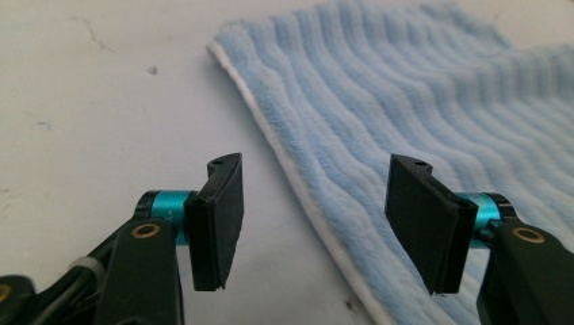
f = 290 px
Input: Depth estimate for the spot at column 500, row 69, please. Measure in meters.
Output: Roughly 0.216 m from the viewpoint.
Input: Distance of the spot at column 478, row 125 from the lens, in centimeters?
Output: About 19.1 cm from the camera.
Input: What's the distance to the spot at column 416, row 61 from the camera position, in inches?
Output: It's about 8.7 in away.
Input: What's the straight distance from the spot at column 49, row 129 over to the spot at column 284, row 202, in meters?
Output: Looks like 0.113 m.
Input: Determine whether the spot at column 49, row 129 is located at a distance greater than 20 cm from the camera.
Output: no
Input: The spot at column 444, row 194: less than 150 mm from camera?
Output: yes
